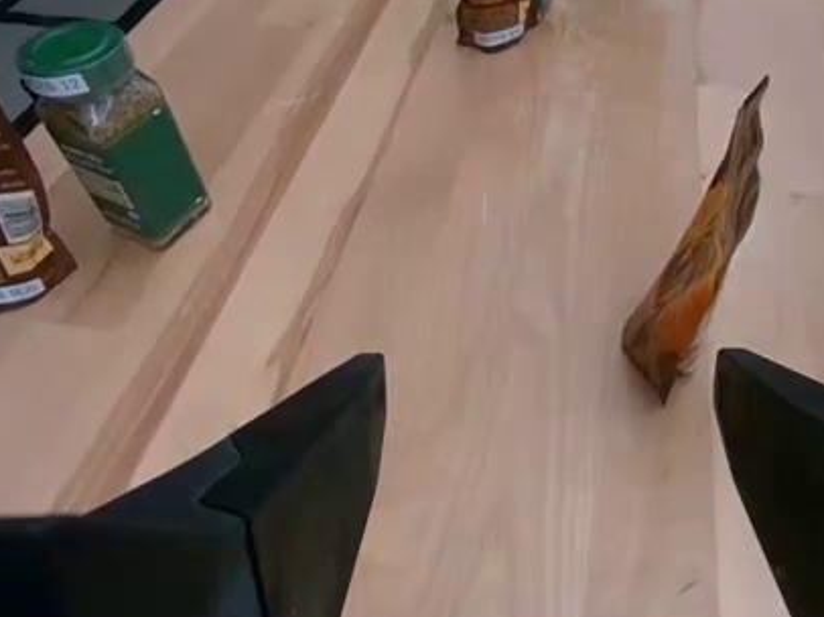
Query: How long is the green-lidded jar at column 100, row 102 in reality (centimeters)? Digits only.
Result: 10.9
